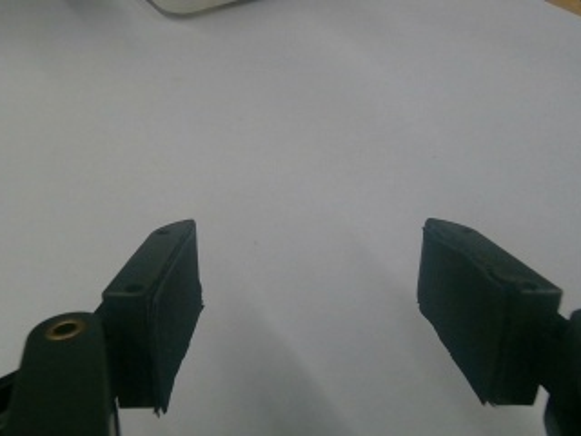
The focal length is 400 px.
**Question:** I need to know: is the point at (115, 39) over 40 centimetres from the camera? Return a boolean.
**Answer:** False

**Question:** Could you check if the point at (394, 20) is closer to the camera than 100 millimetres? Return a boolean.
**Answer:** False

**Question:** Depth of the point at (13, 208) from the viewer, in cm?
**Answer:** 17.5

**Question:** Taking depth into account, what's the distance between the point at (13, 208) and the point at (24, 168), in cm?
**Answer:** 2.6

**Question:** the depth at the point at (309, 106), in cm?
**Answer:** 23.9

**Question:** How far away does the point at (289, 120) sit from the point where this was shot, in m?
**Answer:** 0.229

